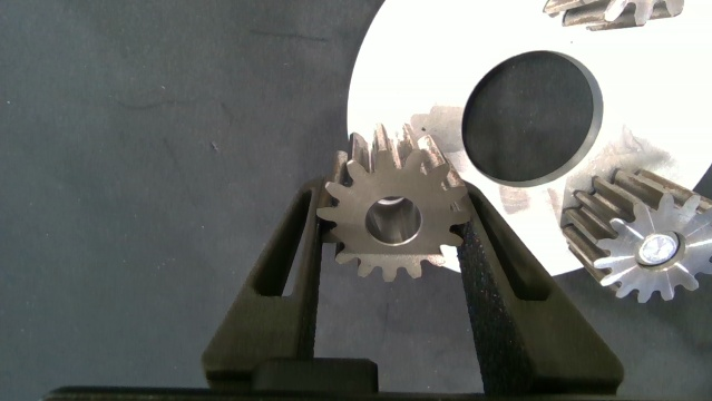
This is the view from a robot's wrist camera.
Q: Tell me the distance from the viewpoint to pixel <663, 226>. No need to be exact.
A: Approximately 11 cm.
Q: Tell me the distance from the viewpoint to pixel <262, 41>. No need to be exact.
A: Approximately 14 cm.
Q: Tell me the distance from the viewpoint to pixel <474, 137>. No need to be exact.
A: Approximately 14 cm.
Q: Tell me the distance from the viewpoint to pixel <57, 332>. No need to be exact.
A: Approximately 21 cm.
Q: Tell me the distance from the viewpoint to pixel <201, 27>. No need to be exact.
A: Approximately 14 cm.
